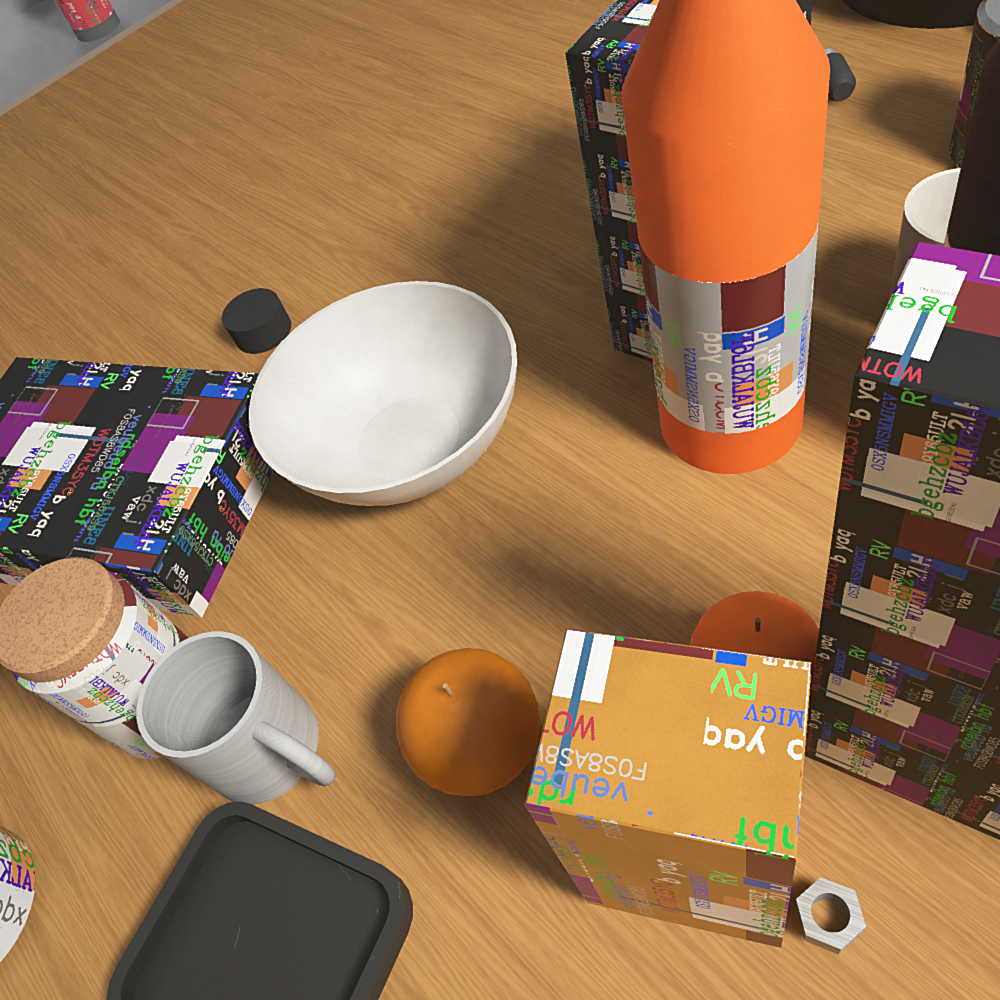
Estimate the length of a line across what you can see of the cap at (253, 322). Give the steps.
True size ~ 4.5 cm
Opposite edges: (231, 336), (282, 305)
Apparent size = sqrt((282 - 231)**2 + (336 - 305)**2) = 60 px
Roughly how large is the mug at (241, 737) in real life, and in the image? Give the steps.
True size ~ 10.0 cm
Opposite edges: (161, 657), (291, 787)
Apparent size = sqrt((291 - 161)**2 + (787 - 657)**2) = 184 px
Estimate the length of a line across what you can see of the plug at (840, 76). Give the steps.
True size ~ 4.0 cm
Opposite edges: (839, 53), (842, 100)
Apparent size = sqrt((842 - 839)**2 + (100 - 53)**2) = 47 px
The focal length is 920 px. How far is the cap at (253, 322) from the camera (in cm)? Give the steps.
Depth = focal length * true size / apparent size = 920 * 4.5 / 60 = 69.0 cm
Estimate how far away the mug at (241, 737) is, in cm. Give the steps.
Depth = focal length * true size / apparent size = 920 * 10.0 / 184 = 50.0 cm
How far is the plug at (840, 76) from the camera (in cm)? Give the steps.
Depth = focal length * true size / apparent size = 920 * 4.0 / 47 = 78.3 cm
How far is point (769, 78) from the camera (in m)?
0.365
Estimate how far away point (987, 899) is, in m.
0.404
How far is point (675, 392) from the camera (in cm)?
52.2
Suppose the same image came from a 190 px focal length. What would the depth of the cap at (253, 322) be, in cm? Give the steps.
Depth = focal length * true size / apparent size = 190 * 4.5 / 60 = 14.2 cm
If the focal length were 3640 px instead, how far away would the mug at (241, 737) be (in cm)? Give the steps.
Depth = focal length * true size / apparent size = 3640 * 10.0 / 184 = 197.8 cm
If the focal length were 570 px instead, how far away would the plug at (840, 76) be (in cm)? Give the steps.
Depth = focal length * true size / apparent size = 570 * 4.0 / 47 = 48.5 cm
